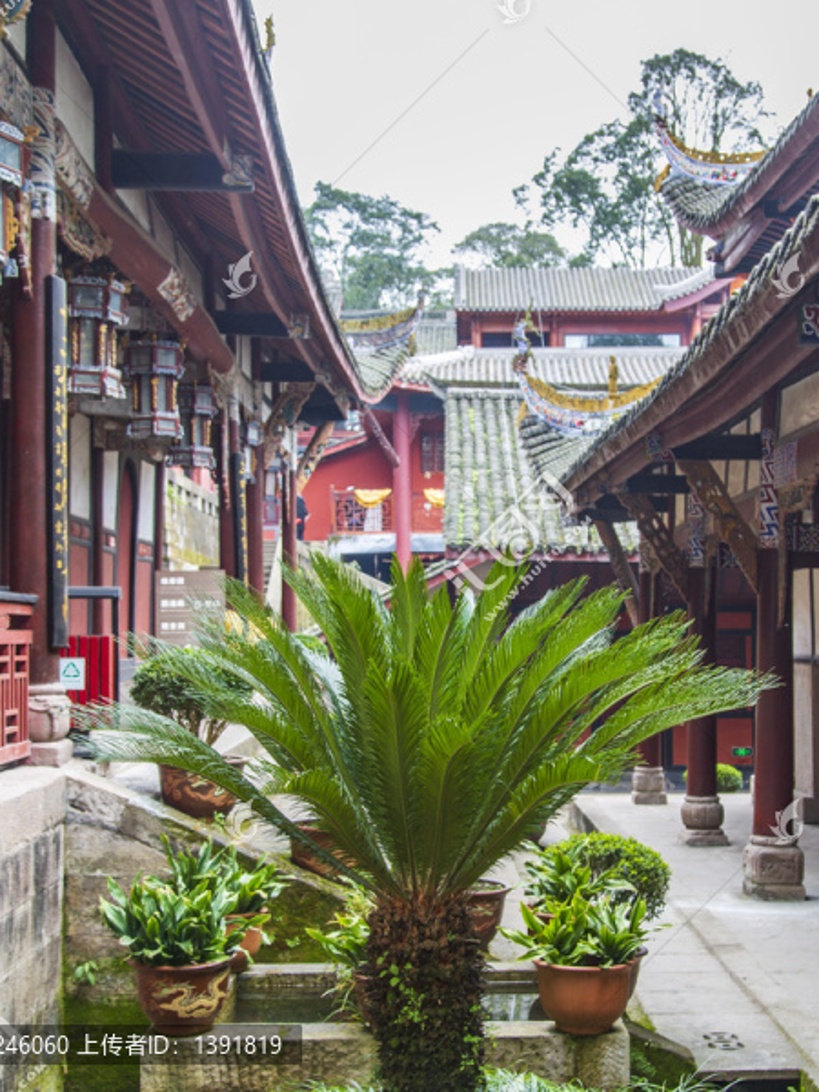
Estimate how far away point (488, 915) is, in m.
6.953
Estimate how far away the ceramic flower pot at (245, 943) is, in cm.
600.8
